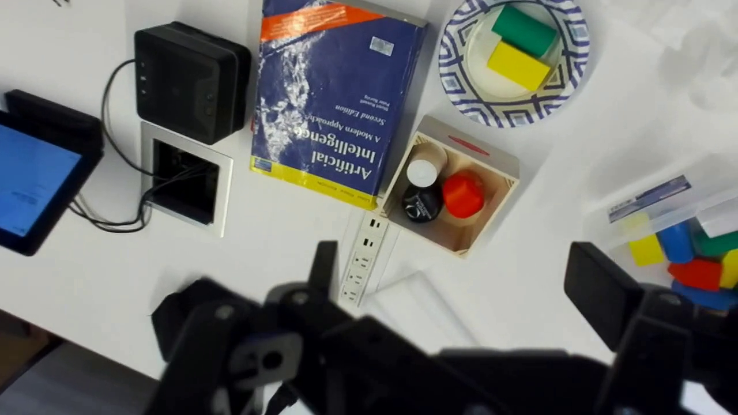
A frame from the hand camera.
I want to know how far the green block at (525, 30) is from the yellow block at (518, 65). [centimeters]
3.4 centimeters or so.
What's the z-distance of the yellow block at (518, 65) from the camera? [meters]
0.455 meters.
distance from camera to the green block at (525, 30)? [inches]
About 17.4 inches.
